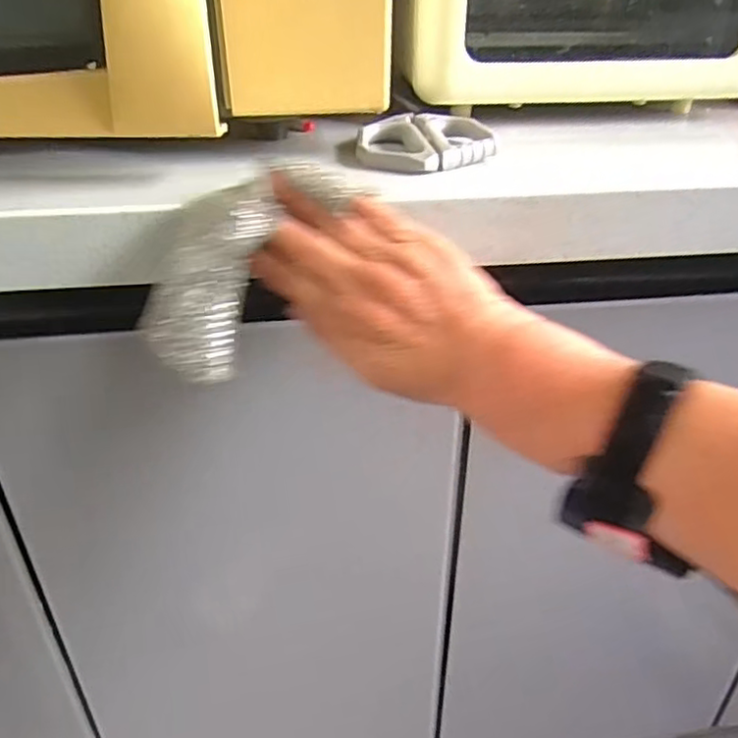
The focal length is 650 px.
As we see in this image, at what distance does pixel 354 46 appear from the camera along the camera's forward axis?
391 mm

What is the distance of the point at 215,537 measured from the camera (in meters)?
0.779

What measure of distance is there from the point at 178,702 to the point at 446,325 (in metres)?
0.684

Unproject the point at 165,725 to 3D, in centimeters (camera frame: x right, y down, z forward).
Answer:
(-24.4, 42.8, 78.3)

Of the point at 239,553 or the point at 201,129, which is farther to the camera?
the point at 239,553

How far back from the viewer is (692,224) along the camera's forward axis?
0.396 metres

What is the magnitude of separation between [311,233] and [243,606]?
606 millimetres

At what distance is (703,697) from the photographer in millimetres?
881

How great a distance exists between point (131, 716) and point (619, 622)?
671 millimetres

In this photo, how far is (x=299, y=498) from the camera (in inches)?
31.10

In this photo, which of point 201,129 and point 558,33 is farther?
point 558,33

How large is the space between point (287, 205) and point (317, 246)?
1.08 inches

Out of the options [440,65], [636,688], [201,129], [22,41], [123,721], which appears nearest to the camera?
[201,129]

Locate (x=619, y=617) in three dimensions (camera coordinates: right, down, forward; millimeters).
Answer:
(366, 363, 953)

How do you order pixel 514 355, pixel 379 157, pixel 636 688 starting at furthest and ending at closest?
1. pixel 636 688
2. pixel 379 157
3. pixel 514 355

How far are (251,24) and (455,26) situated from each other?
0.161 meters

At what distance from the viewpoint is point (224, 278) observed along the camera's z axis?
339 millimetres

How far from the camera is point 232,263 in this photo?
337 millimetres

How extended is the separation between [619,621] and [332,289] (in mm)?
829

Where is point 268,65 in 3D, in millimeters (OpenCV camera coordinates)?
(-60, -182, 392)

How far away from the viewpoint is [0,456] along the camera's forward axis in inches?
18.55

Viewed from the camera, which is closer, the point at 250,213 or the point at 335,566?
the point at 250,213

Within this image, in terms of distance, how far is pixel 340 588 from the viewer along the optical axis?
822mm
